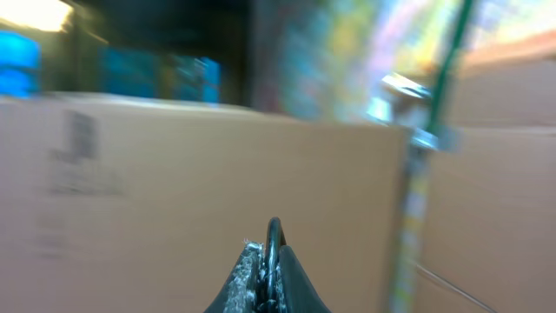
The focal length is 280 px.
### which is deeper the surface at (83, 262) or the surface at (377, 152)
the surface at (377, 152)

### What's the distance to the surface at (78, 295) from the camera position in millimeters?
449 millimetres

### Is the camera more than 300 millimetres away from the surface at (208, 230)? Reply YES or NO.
YES

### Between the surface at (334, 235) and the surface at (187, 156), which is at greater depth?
the surface at (334, 235)

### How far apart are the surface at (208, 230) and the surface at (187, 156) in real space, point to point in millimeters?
134 millimetres

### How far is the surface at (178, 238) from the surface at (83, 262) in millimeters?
149 millimetres

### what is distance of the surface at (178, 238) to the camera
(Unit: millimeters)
470 millimetres

